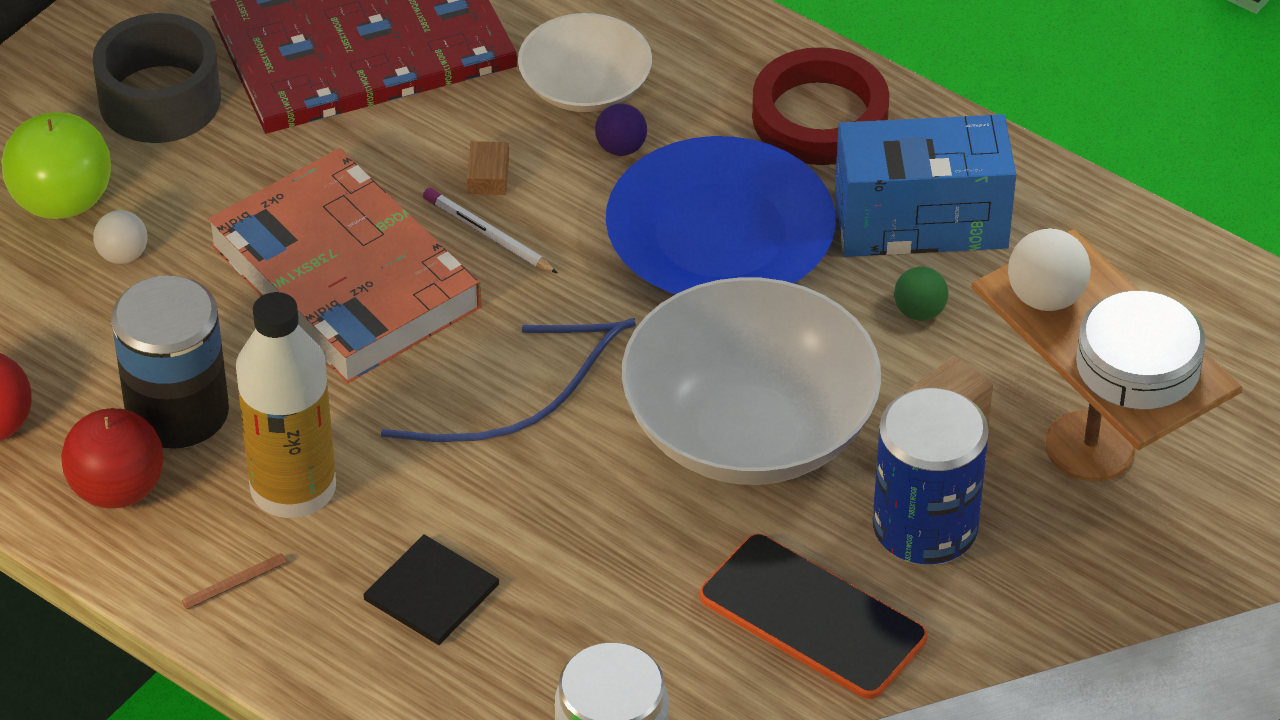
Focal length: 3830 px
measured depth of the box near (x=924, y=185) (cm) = 281
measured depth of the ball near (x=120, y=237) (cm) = 282
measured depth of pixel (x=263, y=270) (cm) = 281
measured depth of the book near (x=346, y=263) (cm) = 282
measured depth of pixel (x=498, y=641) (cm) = 262
